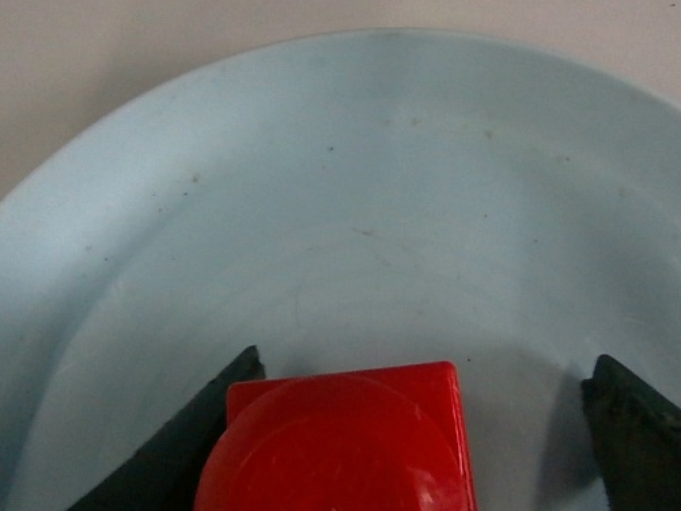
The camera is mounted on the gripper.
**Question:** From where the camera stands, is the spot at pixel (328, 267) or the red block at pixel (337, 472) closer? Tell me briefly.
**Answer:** The red block at pixel (337, 472) is in front.

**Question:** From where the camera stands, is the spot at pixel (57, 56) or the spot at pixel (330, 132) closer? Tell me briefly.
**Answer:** The spot at pixel (330, 132) is in front.

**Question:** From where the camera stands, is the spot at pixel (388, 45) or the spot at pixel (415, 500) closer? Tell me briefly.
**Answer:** The spot at pixel (415, 500) is in front.

